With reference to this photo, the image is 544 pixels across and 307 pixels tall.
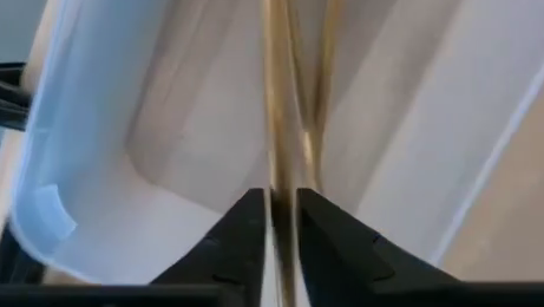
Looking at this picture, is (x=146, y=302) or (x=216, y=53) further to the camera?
(x=216, y=53)

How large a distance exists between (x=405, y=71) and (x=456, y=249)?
0.083 meters

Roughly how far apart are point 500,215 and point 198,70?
0.475ft

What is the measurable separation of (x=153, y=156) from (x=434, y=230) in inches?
5.12

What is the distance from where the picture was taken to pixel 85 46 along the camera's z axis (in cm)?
12.3

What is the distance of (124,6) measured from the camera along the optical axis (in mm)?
132

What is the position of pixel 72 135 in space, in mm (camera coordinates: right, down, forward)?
(-72, -7, 133)

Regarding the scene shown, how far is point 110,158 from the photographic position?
0.518 feet

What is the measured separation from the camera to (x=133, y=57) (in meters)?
0.149

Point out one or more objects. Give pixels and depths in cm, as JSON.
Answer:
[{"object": "gold spoon", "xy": [276, 65], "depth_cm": 15.1}]

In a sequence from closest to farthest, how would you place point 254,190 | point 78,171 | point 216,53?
point 254,190 → point 78,171 → point 216,53

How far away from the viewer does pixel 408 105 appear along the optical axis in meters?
0.163

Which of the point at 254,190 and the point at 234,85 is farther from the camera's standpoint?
the point at 234,85

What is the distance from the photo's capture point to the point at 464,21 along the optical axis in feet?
0.503

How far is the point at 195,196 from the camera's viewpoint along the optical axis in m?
0.176

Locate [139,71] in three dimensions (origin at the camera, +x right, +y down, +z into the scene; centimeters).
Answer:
(-5.6, -3.4, 15.6)

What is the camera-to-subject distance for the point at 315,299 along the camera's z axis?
88mm

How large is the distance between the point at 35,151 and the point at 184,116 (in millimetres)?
63
